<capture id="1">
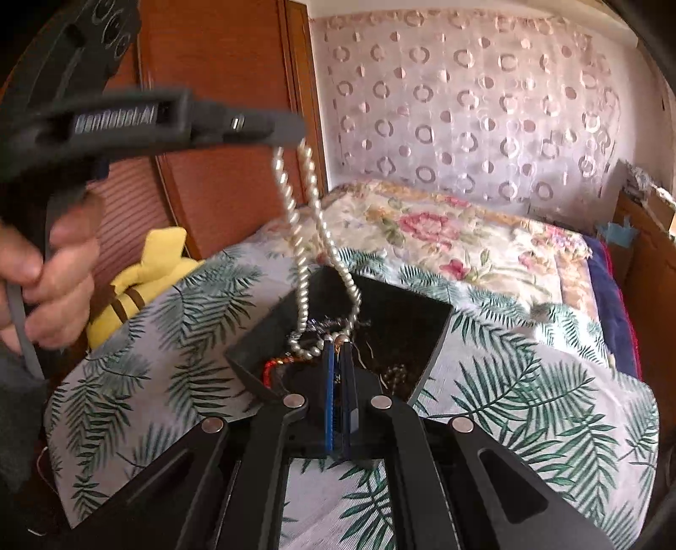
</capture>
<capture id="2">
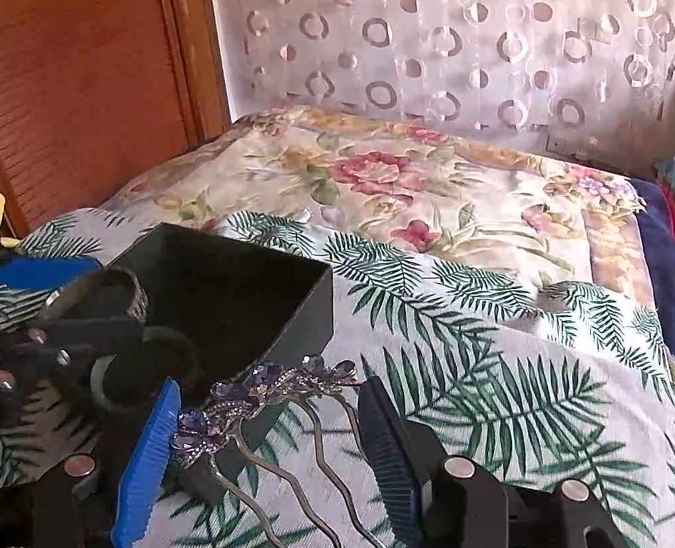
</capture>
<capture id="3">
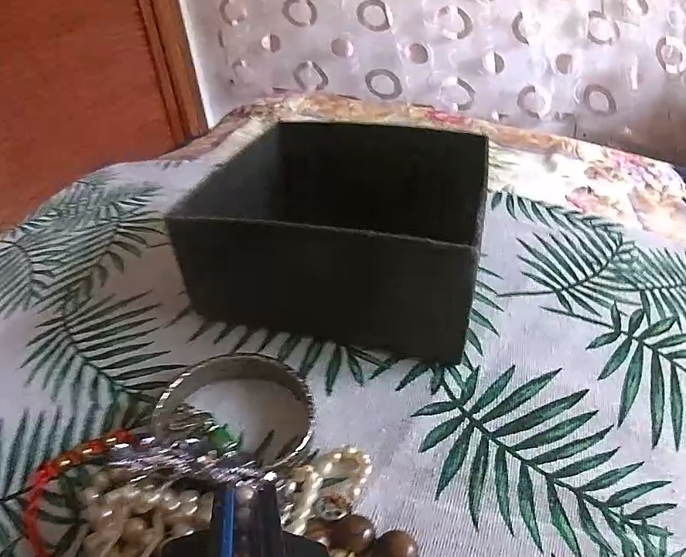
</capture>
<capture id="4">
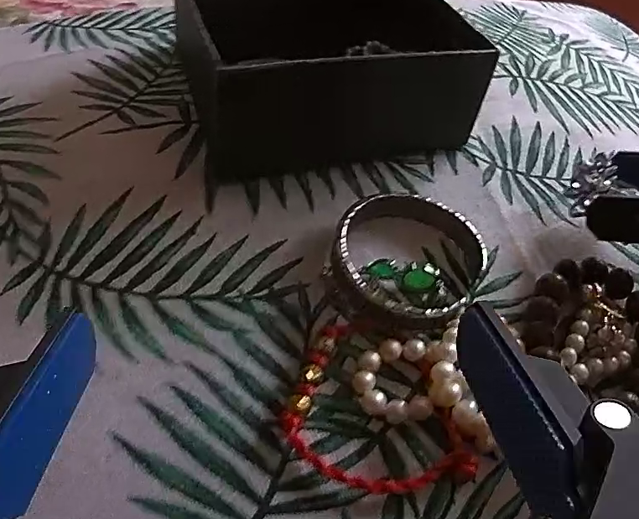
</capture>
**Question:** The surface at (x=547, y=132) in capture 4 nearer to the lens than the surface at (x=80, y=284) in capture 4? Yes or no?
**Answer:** no

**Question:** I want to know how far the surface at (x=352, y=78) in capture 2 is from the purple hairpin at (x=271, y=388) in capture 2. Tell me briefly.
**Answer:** Around 207.1 cm, point to point.

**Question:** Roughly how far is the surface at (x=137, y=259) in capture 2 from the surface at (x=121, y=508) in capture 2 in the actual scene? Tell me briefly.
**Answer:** I'd say 21.2 cm.

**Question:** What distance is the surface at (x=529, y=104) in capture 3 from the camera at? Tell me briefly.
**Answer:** The depth is 185.1 cm.

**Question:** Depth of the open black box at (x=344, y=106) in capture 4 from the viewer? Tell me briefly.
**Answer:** Estimated at 20.0 cm.

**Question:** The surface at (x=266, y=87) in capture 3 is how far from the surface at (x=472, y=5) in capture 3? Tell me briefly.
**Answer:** Straight line: 103.9 cm.

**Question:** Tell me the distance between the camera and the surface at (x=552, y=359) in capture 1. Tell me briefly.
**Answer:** 18.3 cm or so.

